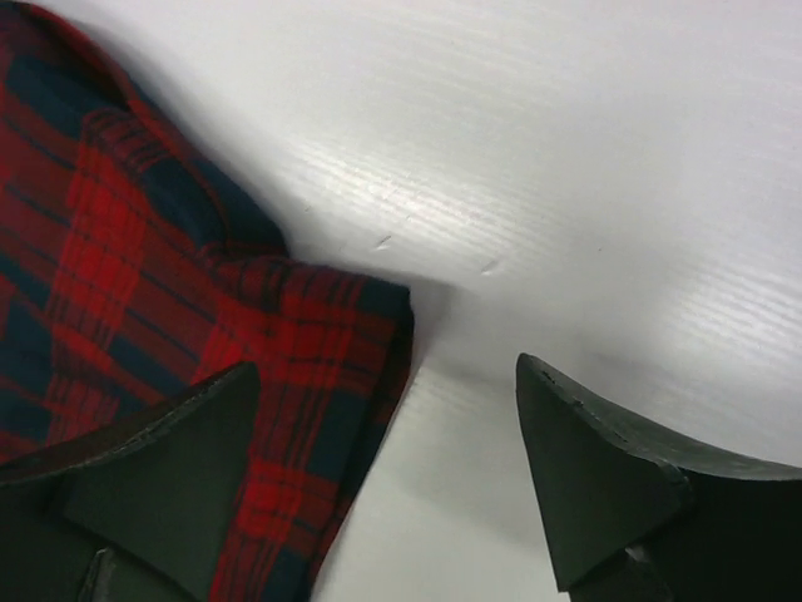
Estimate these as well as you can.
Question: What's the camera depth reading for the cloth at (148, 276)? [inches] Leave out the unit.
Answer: 8.6

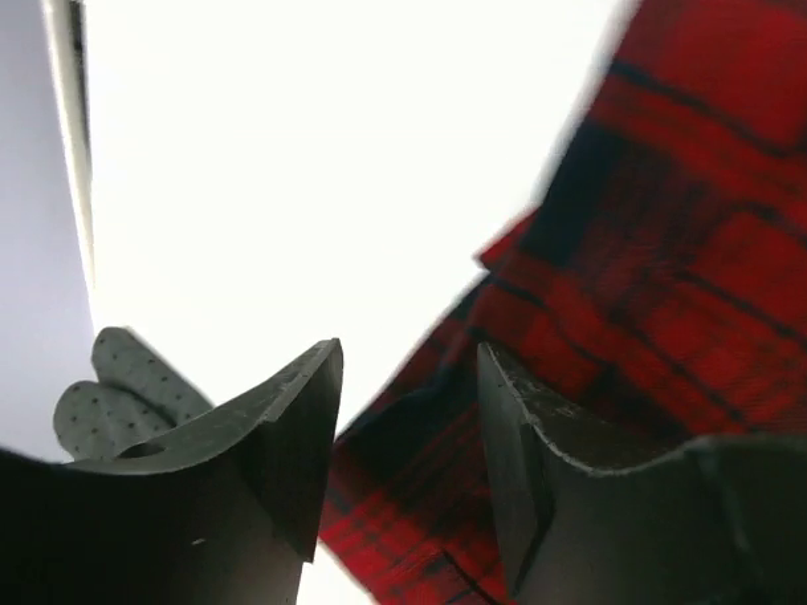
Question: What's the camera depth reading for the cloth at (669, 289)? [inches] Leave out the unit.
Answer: 5.6

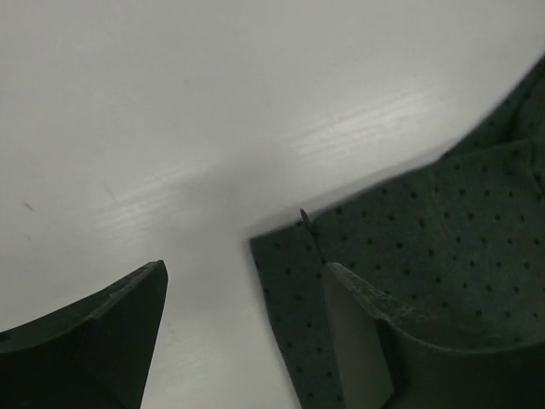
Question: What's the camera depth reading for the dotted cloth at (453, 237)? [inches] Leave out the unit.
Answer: 10.5

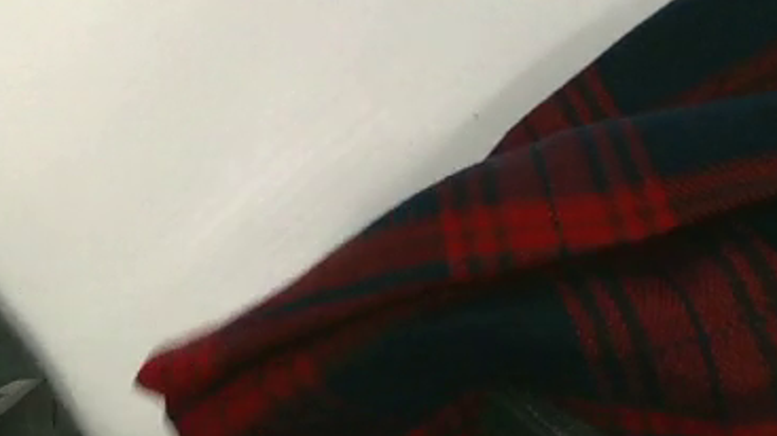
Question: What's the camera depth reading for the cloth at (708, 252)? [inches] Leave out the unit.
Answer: 6.9

